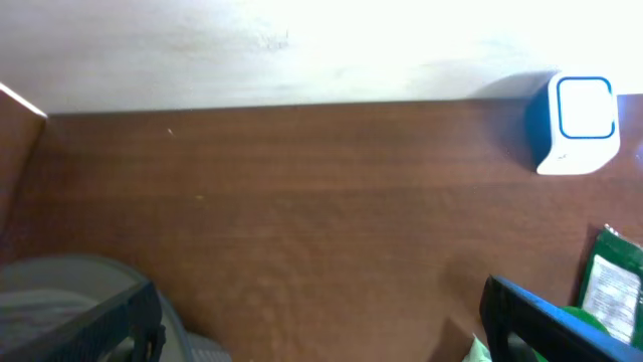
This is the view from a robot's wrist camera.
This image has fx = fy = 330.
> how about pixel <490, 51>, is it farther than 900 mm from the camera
no
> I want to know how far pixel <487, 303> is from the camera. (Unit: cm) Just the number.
9.2
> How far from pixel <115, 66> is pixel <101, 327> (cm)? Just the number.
49.0
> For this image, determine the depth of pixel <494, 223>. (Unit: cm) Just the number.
45.3
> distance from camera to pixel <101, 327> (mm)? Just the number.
71
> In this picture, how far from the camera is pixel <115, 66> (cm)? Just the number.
45.1
